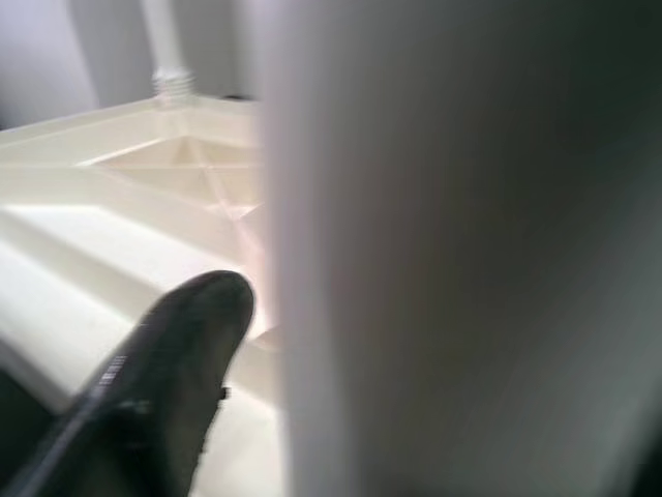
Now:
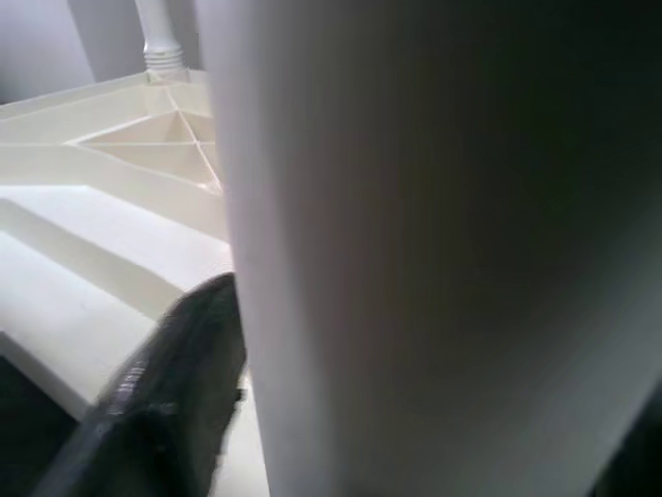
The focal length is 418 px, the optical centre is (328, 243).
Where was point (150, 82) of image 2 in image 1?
[160, 107]
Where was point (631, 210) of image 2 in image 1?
out of view
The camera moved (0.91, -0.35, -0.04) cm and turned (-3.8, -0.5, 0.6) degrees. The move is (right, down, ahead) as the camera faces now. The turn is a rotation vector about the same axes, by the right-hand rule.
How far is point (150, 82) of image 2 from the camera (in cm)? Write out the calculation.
In image 1: (160, 107)
Lens distortion: small
With the camera's turn undone = (160, 107) rotated by (3.8, 0.5, -0.6) degrees = (159, 78)
Parallax in x = 159 − 150 = 9 px, too small to triangulate
Estimated depth ≈ 48.6 cm
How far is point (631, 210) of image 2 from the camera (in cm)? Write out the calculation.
In image 1: out of view, so can't triangulate
Estimated depth ≈ 4.8 cm
